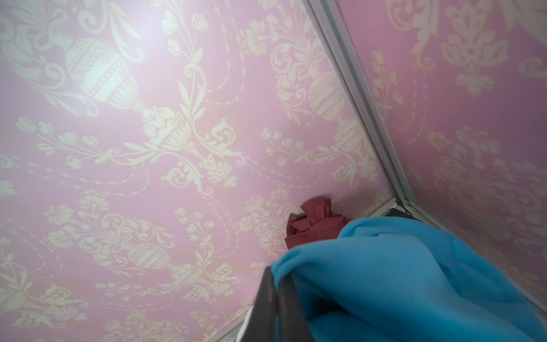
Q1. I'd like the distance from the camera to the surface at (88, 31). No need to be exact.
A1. 0.27 m

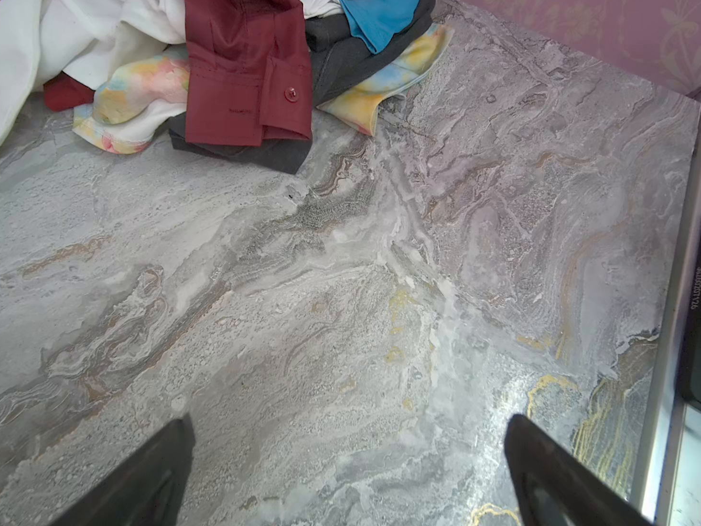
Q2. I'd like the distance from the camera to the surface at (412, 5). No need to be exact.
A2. 0.33 m

